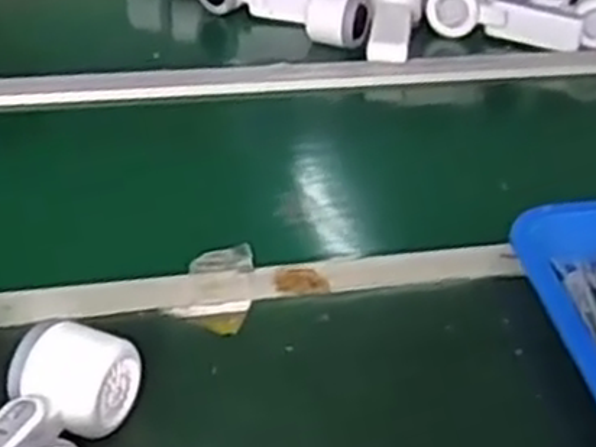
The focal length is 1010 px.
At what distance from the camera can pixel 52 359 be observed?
22.26 inches

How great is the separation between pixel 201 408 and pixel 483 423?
0.554 feet

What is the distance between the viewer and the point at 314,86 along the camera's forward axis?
3.441 ft

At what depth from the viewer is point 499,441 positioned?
1.880 feet

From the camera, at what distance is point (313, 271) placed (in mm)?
720

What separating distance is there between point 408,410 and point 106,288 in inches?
9.10

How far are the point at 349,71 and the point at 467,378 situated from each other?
496 millimetres

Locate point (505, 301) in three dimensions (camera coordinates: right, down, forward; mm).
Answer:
(147, 55, 705)

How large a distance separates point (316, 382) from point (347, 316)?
6.9 centimetres

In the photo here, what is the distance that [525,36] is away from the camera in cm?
111.9

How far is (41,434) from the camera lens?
531mm

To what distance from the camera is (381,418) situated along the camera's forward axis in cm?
59.8

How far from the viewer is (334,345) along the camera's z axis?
0.65m

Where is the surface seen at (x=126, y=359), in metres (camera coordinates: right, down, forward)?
(-0.098, 0.079, 0.584)

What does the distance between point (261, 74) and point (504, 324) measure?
1.516ft

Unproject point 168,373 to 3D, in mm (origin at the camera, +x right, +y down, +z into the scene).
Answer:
(-81, 94, 633)

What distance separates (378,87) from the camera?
3.470 feet

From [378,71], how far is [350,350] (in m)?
0.46
